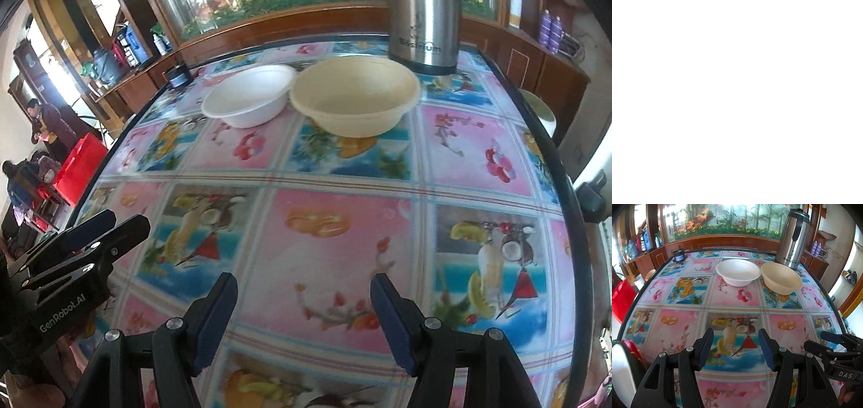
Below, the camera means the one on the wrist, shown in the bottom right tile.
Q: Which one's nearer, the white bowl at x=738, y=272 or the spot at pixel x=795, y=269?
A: the white bowl at x=738, y=272
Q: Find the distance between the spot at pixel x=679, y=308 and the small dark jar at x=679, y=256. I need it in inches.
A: 12.2 inches
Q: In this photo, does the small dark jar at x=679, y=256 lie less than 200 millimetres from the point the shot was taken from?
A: no
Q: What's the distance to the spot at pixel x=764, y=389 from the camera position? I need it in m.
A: 0.124 metres
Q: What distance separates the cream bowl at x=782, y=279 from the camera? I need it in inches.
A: 12.6 inches
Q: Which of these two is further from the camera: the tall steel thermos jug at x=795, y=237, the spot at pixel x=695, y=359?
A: the tall steel thermos jug at x=795, y=237
